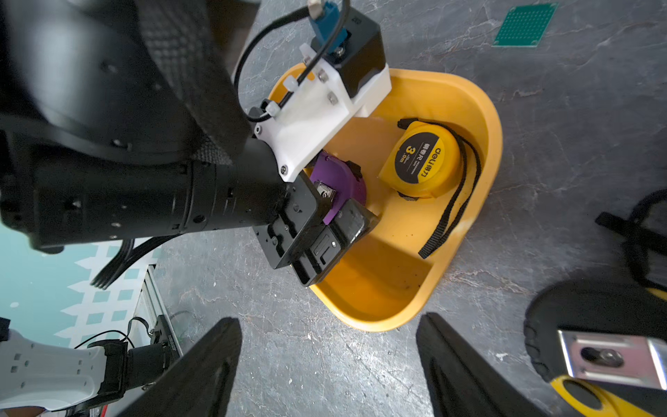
What's the straight-line gap from fingertip to the tape measure at (420,170) (cm)?
=> 13.3
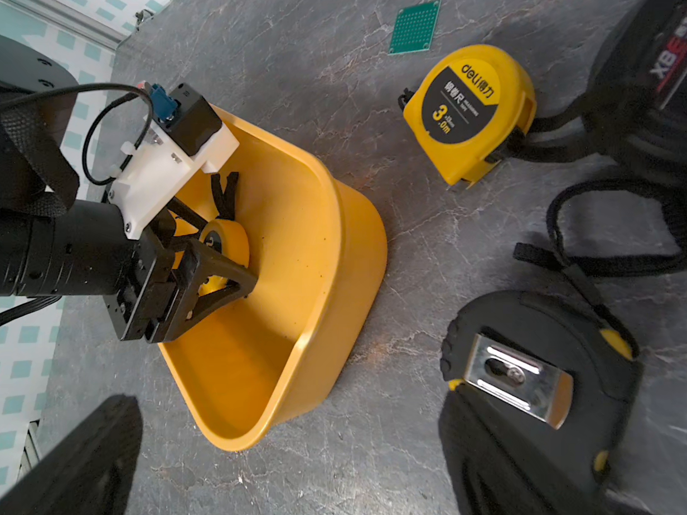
What's the straight-line gap from fingertip to the yellow plastic tape measure at (474,98) (cm)?
=> 15.7
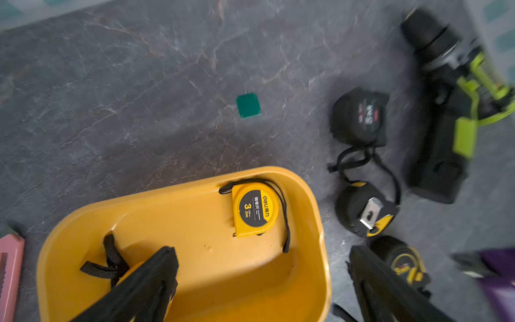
What's the straight-line gap from fingertip to the black tape measure at (365,212) (cm)?
=> 18.7
